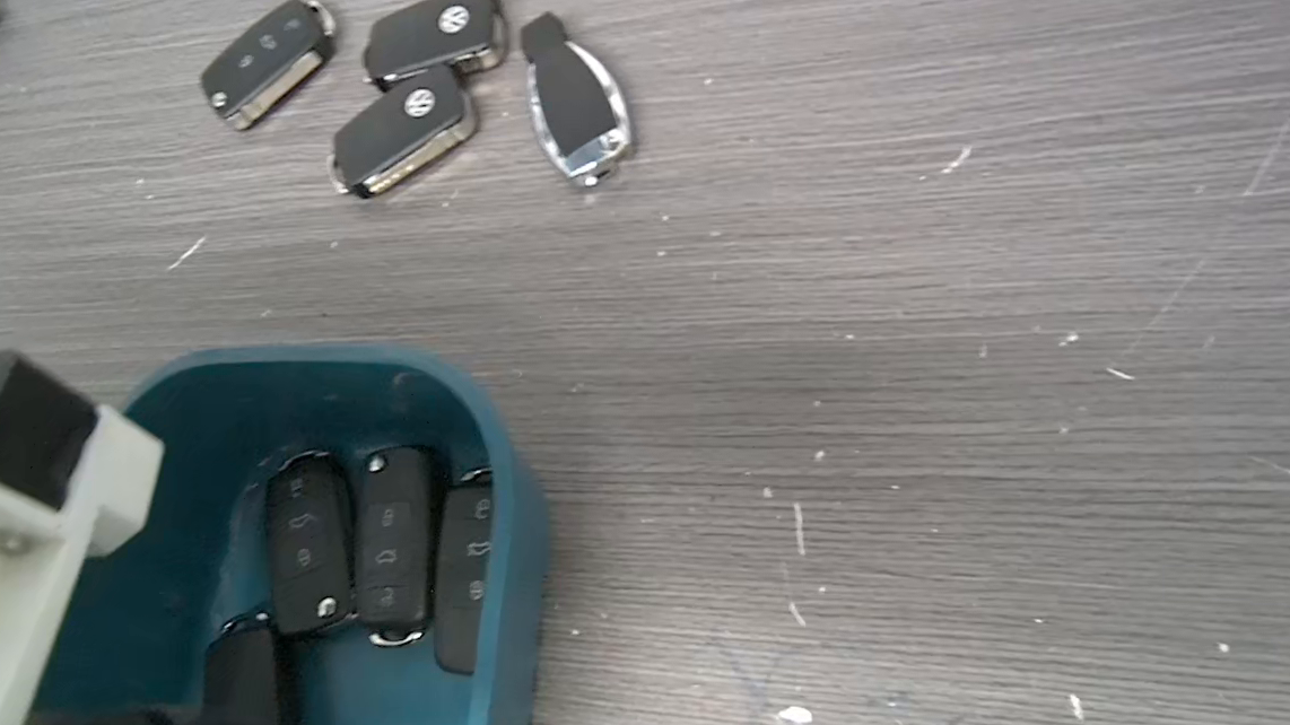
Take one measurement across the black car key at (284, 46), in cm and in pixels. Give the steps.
Actual size ≈ 7.0 cm
Edges: (212, 108), (326, 11)
Size in the image = √((326 − 212)² + (108 − 11)²) = 150 px
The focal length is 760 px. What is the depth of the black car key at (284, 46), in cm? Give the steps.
Depth = focal length × actual size / size in the image = 760 × 7.0 / 150 = 35.5 cm
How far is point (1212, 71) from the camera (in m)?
0.253
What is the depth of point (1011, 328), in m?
0.253
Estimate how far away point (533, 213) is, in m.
0.319
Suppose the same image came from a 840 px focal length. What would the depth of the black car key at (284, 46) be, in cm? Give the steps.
Depth = focal length × actual size / size in the image = 840 × 7.0 / 150 = 39.2 cm
